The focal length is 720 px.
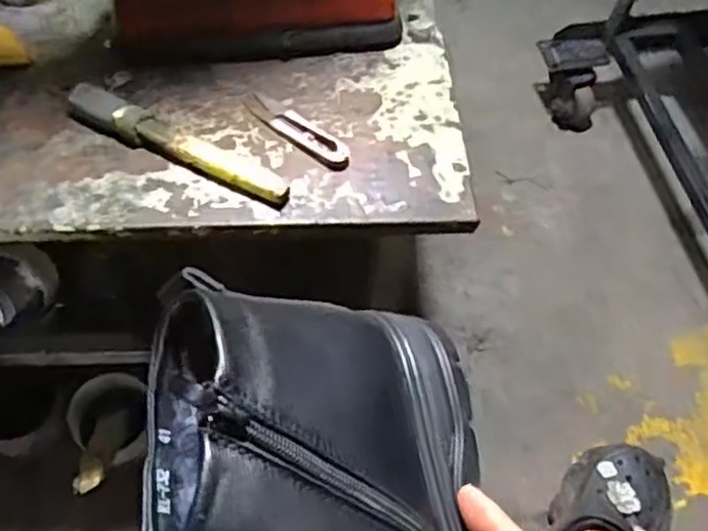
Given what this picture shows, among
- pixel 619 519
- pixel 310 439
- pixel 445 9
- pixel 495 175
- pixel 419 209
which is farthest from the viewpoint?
pixel 445 9

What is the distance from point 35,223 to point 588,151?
81.5 centimetres

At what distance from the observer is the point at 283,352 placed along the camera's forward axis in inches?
11.21

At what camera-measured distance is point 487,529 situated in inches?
11.33

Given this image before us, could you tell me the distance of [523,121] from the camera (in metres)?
1.11

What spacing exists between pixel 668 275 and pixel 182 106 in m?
0.68

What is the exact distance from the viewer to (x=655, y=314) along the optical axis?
3.012 ft

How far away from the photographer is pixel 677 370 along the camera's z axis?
89.4 cm

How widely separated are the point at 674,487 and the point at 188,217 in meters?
0.65

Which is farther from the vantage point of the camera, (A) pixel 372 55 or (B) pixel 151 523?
(A) pixel 372 55

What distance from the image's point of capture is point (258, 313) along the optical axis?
0.29 meters

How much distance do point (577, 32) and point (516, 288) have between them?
376 mm

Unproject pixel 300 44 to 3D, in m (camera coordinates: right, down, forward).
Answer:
(-0.043, -0.176, 0.573)

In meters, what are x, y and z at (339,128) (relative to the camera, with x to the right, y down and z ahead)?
(-0.011, -0.106, 0.554)

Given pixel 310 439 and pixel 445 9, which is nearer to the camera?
pixel 310 439

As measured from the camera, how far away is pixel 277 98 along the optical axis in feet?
1.86

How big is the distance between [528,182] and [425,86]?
48.7cm

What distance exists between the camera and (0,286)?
0.74 m

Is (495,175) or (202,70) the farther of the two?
(495,175)

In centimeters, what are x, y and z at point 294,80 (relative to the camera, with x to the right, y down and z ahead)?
(-4.8, -15.0, 58.1)

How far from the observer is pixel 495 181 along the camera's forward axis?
3.369ft

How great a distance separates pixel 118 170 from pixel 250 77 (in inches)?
5.39

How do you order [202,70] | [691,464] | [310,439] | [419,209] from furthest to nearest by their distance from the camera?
[691,464] > [202,70] > [419,209] > [310,439]
